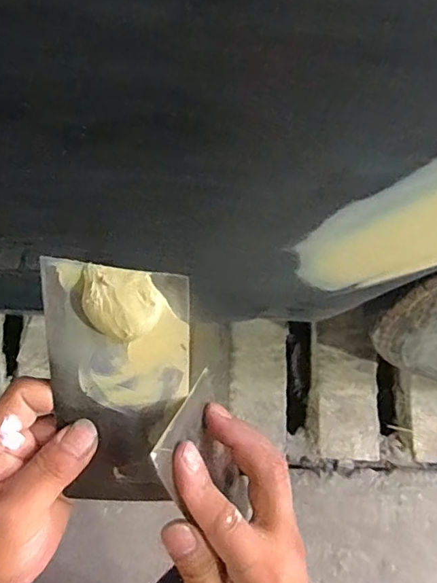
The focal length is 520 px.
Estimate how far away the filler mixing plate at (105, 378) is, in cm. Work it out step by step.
Edge pixels: (83, 262), (83, 499)
Physical size ≈ 12.5 cm
Size in pixels = 499 − 262 = 237 px
Depth = focal length × physical size / size in pixels = 520 × 12.5 / 237 = 27.4 cm
